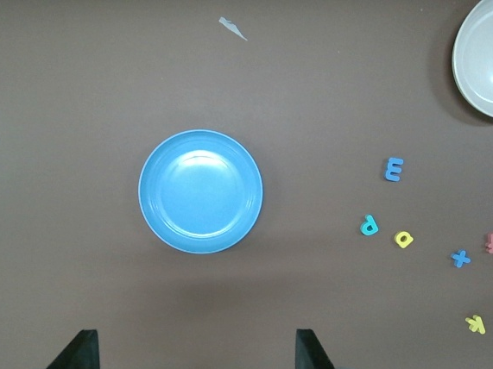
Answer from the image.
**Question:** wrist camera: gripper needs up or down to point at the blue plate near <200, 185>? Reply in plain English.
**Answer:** Go up to aim at the blue plate near <200, 185>.

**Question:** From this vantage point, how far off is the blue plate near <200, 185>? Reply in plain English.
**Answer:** Its depth is about 547 mm.

